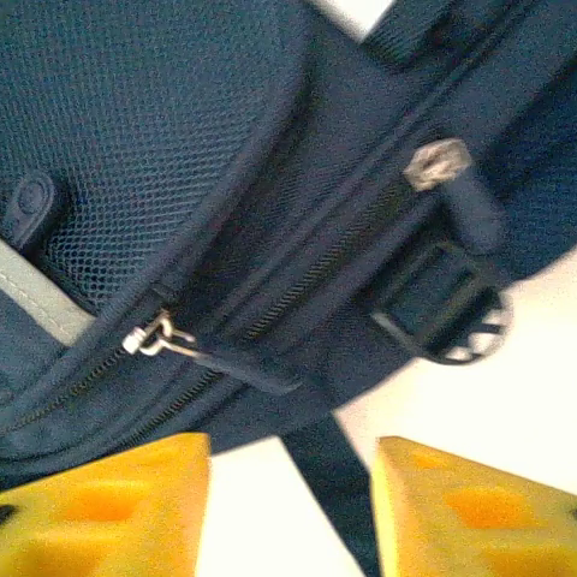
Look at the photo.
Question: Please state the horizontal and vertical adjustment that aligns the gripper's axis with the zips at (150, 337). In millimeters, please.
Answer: Correction is 35 mm left and 9 mm up.

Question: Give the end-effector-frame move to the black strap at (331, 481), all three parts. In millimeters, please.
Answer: 16 mm right, 79 mm down and 63 mm forward to get there.

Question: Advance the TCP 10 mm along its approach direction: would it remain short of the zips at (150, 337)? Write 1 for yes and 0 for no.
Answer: 1

